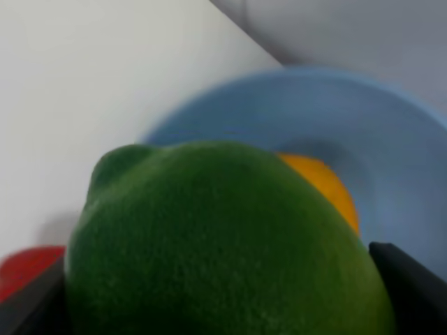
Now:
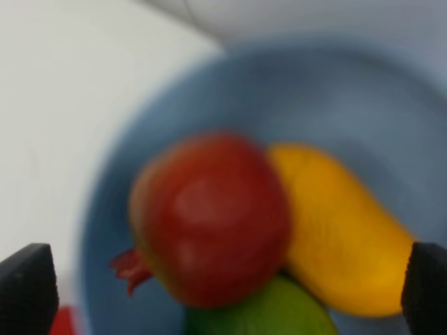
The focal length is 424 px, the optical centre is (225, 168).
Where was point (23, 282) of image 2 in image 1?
on the gripper
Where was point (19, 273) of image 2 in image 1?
on the gripper
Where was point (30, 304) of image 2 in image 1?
on the gripper
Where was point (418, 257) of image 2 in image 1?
on the gripper
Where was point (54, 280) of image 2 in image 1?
on the gripper
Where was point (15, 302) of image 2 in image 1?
on the gripper
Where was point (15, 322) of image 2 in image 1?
on the gripper
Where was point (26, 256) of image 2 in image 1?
on the gripper
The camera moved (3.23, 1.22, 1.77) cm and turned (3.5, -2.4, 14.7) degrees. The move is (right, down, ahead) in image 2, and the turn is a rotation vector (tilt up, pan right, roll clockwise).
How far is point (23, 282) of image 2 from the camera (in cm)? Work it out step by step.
Match in image 1: it moves with the camera, so can't triangulate
Depth: about 10.0 cm
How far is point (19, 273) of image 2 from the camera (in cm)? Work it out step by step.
Match in image 1: it moves with the camera, so can't triangulate
Depth: about 9.8 cm
